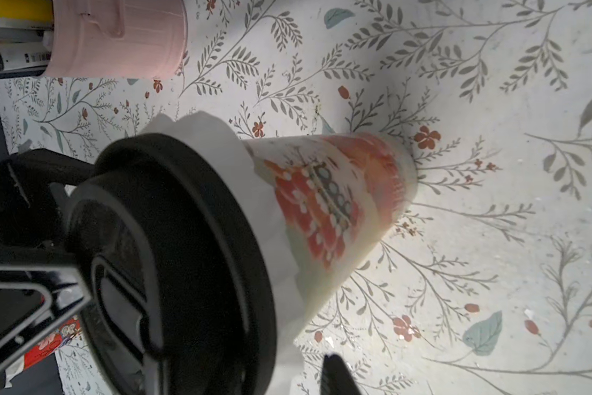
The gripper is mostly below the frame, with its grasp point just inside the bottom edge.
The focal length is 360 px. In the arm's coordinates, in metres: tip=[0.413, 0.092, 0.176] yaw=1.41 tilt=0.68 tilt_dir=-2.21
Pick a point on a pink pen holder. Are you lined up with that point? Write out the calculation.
Pink pen holder: at (118, 11)
Spot straight below the gripper: (443, 220)
Error right in the image ≈ -0.239 m
Error up in the image ≈ 0.135 m
Image right, in the arm's axes = (cos(yaw), sin(yaw)) = (cos(1.41), sin(1.41)) = (0.160, 0.987)
Image up, in the arm's axes = (-sin(yaw), cos(yaw)) = (-0.987, 0.160)
Move = error right * image right + error up * image up = -0.239 * (0.160, 0.987) + 0.135 * (-0.987, 0.160) = (-0.171, -0.214) m
Goal = tip + move = (0.413, 0.092) + (-0.171, -0.214) = (0.242, -0.122) m
Length of the move = sqrt((-0.171)^2 + (-0.214)^2) = 0.274 m
Lined up (within 0.02 m)? 0.274 >= 0.02, so no
